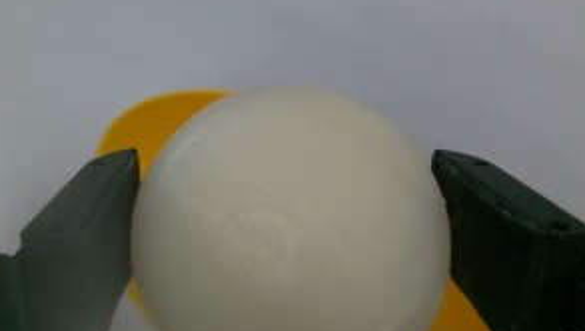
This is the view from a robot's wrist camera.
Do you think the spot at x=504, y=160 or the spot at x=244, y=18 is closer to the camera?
spot at x=504, y=160
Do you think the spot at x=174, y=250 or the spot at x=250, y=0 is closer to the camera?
spot at x=174, y=250
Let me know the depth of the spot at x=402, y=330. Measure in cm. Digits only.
7.7
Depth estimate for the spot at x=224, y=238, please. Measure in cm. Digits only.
7.5
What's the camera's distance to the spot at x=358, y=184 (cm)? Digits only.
8.0
